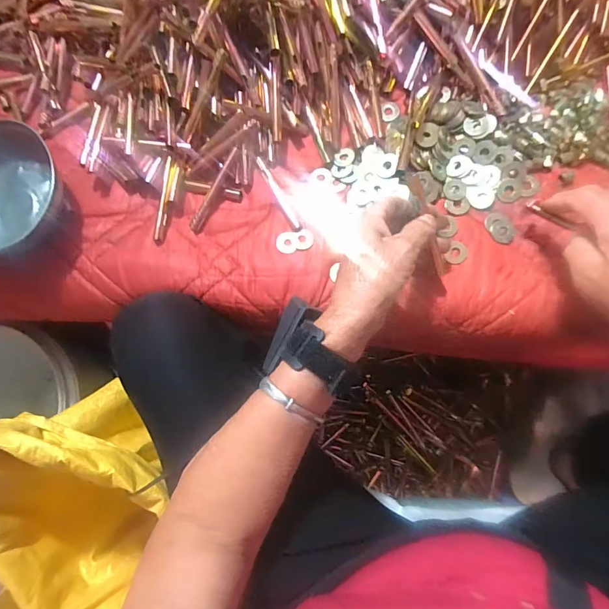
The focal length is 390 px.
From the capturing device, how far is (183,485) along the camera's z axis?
292 millimetres

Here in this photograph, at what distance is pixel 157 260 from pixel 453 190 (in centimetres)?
29.9

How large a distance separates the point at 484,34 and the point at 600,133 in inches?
5.74

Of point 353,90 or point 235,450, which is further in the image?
point 353,90

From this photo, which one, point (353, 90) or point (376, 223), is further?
point (353, 90)

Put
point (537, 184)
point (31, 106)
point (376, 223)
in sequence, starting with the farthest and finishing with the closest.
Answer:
point (31, 106)
point (537, 184)
point (376, 223)

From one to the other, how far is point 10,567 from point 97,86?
0.542 m

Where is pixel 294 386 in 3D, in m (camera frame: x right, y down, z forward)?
(-0.008, 0.063, 0.289)

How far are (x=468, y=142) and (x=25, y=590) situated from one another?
684mm

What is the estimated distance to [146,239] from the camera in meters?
0.406

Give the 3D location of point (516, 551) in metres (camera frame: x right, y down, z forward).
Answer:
(0.174, 0.206, 0.321)

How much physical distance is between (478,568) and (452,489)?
40.9 cm

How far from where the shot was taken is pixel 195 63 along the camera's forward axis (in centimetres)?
40.2

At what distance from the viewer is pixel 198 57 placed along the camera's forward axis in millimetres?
400

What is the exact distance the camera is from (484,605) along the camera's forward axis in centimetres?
26.6

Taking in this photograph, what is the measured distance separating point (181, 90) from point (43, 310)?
0.264 meters

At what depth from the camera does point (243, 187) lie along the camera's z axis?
412 millimetres

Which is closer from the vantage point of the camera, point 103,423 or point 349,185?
point 349,185

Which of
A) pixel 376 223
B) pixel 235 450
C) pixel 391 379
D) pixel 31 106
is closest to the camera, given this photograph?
pixel 235 450

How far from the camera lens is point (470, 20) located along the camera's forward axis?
0.417 m

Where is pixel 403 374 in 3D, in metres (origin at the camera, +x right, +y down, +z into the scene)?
(0.191, 0.142, 0.775)

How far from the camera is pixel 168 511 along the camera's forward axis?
0.936 feet

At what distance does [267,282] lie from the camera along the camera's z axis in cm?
38.8
